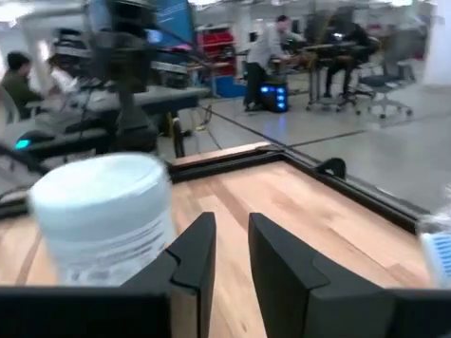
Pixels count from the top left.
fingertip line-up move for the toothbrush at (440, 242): 13 cm right, 4 cm down.
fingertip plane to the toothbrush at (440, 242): 6 cm.
